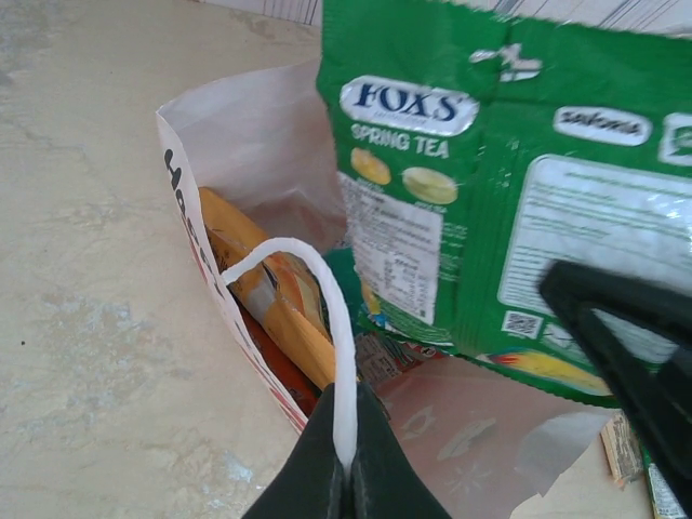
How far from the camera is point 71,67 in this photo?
0.416 metres

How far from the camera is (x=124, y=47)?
0.435 meters

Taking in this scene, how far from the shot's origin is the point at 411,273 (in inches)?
6.61

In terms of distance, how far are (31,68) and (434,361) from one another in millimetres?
466

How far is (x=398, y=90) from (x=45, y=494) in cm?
40.9

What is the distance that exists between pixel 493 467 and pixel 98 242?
14.56 inches

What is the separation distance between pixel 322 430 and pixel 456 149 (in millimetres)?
90

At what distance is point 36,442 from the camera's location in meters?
0.342

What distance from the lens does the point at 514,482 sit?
187 mm

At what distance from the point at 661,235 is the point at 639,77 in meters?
0.040

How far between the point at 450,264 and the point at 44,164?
40.5 cm

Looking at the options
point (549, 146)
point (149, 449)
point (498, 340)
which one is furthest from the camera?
point (149, 449)

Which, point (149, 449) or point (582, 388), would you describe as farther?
point (149, 449)

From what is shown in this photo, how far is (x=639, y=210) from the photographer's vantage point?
109 millimetres

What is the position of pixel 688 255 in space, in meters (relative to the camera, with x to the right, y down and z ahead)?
(0.090, 0.000, 0.108)

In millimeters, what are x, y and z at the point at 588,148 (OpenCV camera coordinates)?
(65, -28, 110)

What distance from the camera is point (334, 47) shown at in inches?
5.51

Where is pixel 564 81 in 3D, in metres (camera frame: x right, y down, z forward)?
(0.058, -0.046, 0.109)

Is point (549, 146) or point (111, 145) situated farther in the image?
point (111, 145)

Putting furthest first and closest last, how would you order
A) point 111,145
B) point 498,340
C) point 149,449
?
point 111,145
point 149,449
point 498,340

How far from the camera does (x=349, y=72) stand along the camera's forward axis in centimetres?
13.8

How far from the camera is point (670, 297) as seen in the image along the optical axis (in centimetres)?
10.9

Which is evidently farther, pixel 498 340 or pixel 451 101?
pixel 498 340
